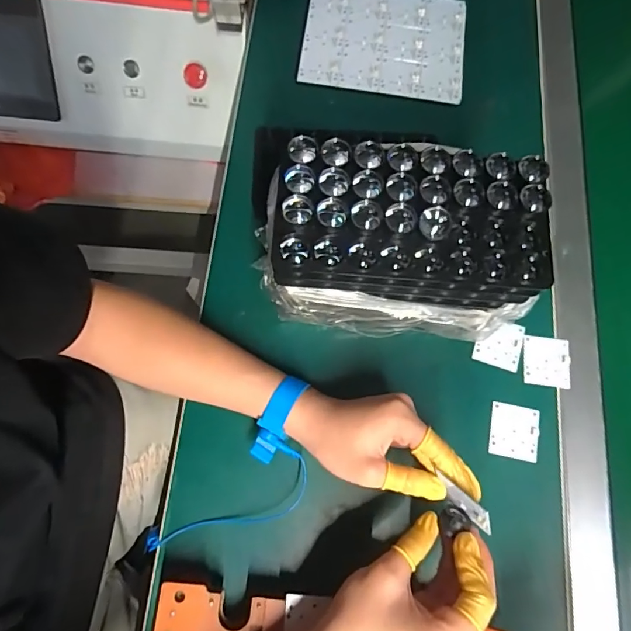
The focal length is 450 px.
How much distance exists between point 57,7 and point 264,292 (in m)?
0.476

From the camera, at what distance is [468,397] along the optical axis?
17.06 inches

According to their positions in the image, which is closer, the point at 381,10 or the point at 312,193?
the point at 312,193

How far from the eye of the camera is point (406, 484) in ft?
1.084

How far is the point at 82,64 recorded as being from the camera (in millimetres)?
597

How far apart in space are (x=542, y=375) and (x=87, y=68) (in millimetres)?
668

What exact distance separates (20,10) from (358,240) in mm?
576

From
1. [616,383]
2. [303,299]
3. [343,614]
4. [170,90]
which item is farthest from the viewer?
[616,383]

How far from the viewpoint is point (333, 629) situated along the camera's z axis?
29.0cm

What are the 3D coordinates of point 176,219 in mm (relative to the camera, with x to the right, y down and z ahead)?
(-369, -253, 1195)

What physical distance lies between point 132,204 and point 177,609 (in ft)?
1.961

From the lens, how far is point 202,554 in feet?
1.240

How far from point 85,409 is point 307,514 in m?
0.259

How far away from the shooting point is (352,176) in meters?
0.316

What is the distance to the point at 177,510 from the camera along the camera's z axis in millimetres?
387

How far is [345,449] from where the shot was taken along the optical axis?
33.4 cm

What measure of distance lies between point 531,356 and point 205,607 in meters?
0.358

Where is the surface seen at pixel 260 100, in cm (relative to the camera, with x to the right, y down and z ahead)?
(-6.0, -23.5, 49.5)

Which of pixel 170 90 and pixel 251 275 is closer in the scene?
pixel 251 275

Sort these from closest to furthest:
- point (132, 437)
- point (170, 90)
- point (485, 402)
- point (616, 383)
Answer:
point (485, 402) < point (132, 437) < point (170, 90) < point (616, 383)

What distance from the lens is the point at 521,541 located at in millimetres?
400

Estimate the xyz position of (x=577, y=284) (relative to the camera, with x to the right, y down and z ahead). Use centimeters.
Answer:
(27.0, -3.2, 46.4)

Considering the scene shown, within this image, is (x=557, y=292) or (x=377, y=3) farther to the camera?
(x=377, y=3)
